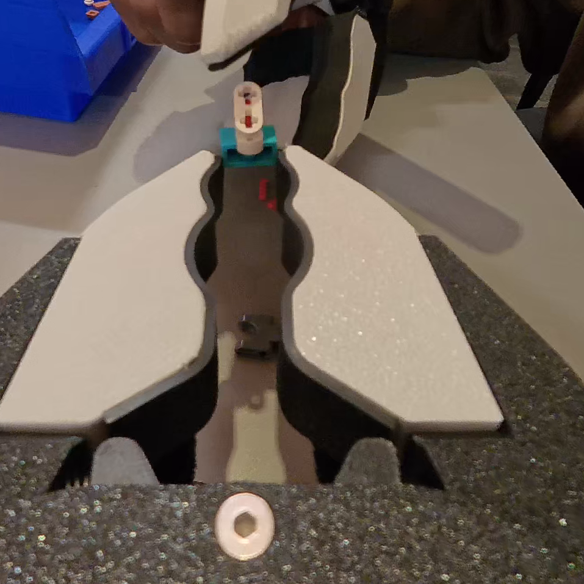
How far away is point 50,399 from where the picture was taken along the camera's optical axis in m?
0.068

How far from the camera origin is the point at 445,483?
0.065 m

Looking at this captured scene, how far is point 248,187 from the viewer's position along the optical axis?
0.269 meters

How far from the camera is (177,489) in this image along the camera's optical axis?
0.057 metres

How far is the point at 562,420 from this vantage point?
0.236ft

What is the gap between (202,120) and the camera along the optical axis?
302 millimetres

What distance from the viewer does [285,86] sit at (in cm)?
22.3

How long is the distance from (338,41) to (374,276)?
0.125 meters

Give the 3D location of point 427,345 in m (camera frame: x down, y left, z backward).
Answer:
(0.007, -0.020, -0.079)

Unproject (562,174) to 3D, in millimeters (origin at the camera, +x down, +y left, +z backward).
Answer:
(-87, -187, -352)

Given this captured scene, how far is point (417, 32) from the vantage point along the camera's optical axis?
35.0cm

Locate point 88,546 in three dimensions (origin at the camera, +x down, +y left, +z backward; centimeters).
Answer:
(2.4, 2.0, -5.3)

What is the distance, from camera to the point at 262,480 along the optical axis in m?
0.183
